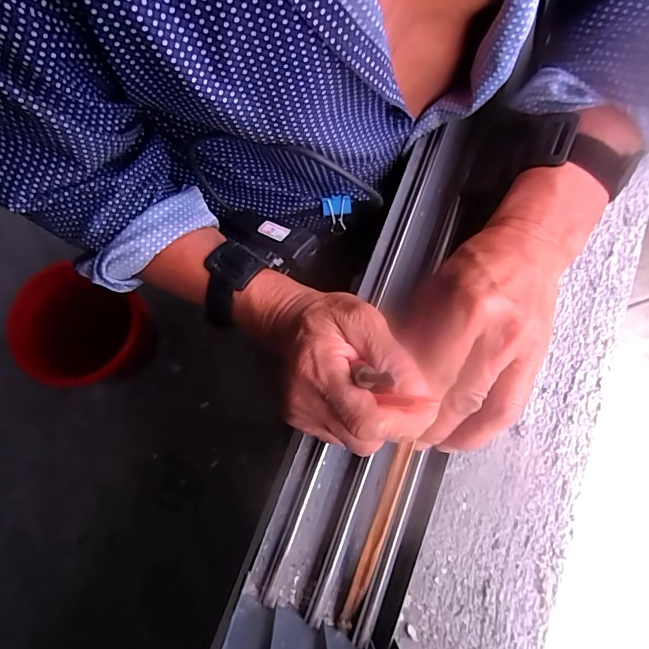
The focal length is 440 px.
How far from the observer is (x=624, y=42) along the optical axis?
0.276 metres

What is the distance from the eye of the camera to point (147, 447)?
1.270m

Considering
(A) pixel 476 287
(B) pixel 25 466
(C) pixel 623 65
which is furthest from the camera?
(B) pixel 25 466

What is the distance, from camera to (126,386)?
1285 millimetres

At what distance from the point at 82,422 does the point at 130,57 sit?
1.292 metres

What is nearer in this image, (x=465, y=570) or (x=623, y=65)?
(x=623, y=65)

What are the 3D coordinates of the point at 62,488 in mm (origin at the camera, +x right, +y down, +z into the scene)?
(-752, 469, 1236)

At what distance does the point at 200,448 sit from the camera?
129.1 cm

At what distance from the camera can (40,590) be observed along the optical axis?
1.203 metres

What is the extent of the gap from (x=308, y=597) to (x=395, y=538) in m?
0.073

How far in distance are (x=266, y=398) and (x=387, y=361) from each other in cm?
115.2

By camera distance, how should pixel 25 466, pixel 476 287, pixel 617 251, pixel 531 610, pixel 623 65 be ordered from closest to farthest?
1. pixel 476 287
2. pixel 623 65
3. pixel 531 610
4. pixel 617 251
5. pixel 25 466

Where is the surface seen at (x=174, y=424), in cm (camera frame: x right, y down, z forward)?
(-44.8, 29.8, 129.9)

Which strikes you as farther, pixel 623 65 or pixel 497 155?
pixel 497 155

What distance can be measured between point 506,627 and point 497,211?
28.6cm

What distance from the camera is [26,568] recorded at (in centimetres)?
121.6

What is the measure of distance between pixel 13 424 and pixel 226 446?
0.604 metres

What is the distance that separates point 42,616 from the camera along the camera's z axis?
1.180m

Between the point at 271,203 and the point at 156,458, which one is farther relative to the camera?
the point at 156,458

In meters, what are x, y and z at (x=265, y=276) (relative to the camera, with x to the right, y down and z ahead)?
(-0.043, -0.035, 0.317)

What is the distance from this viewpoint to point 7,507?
122.7 cm

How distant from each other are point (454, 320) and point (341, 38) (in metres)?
0.155

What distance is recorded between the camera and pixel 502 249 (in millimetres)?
278
